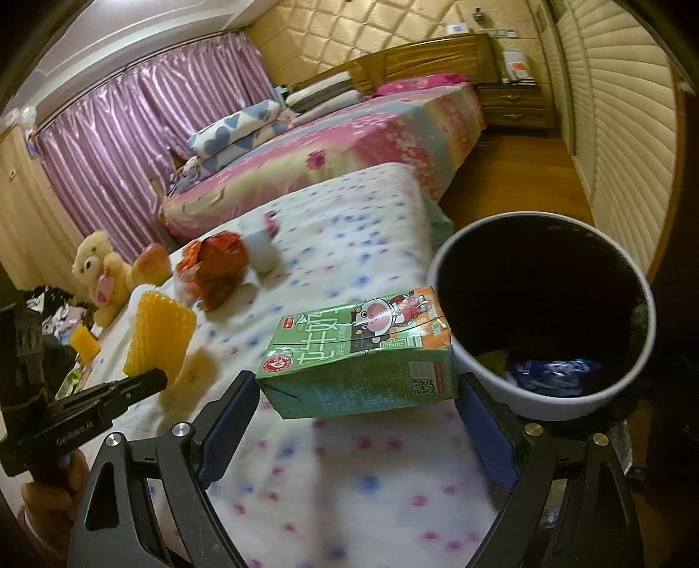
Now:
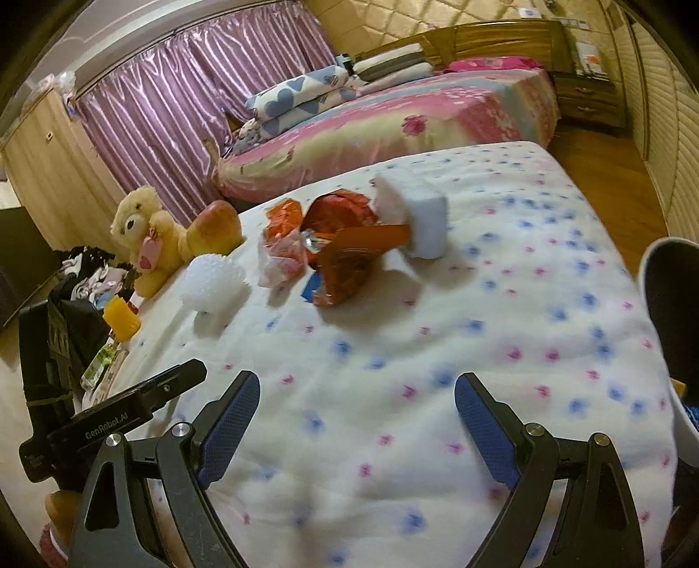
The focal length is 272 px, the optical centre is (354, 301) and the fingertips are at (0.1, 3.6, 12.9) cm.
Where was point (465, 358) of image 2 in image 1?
[268, 328]
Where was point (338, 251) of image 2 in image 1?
[209, 274]
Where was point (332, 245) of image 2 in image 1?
[201, 270]
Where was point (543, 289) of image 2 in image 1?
[329, 279]
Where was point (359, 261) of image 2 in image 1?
[226, 279]
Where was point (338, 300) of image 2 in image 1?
[212, 305]
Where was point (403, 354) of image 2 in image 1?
[238, 331]
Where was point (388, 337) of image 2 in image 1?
[233, 323]
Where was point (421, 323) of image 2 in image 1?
[251, 312]
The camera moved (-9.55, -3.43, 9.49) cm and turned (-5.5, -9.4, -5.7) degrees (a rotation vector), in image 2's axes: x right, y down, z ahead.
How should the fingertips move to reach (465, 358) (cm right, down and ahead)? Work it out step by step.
In image 1: (268, 328)
Lens distortion: too large to triangulate
Depth ≈ 13.2 cm
Right of the camera ≈ 5.8 cm
Down from the camera ≈ 2.9 cm
Offset = (right, down, depth) - fingertips = (5.8, 2.9, 13.2) - (0.1, 3.6, 12.9) = (5.7, -0.7, 0.3) cm
Between the fingers? no
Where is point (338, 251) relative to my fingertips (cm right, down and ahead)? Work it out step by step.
In image 1: (209, 274)
Lens distortion: too large to triangulate
Depth ≈ 17.2 cm
Right of the camera = (x - centre x) × depth / focal length = (338 - 354) × 17.2 / 272 = -1.0 cm
Down from the camera = (y - centre y) × depth / focal length = (251 - 301) × 17.2 / 272 = -3.2 cm
Offset = (right, down, depth) - fingertips = (-1.0, -3.2, 17.2) - (0.1, 3.6, 12.9) = (-1.1, -6.8, 4.3) cm
Between the fingers? no
